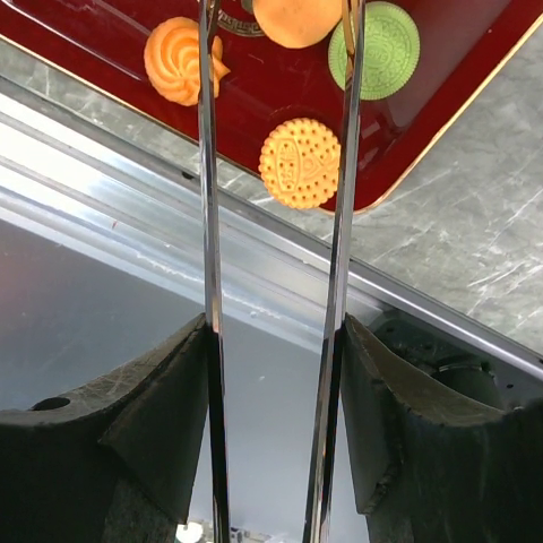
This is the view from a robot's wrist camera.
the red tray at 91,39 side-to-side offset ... 96 millimeters left
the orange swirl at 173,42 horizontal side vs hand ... left
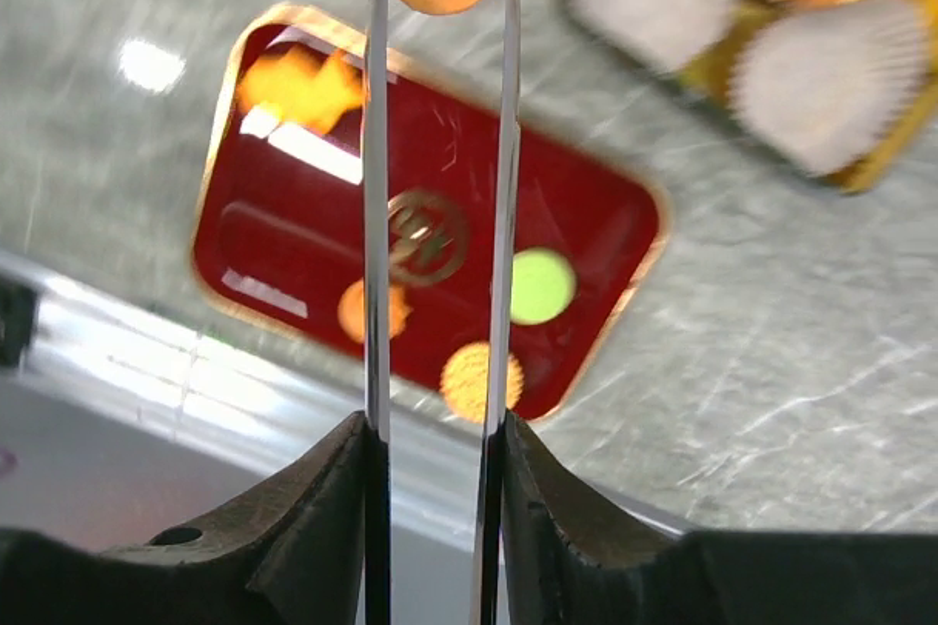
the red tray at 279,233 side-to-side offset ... 100 millimeters left
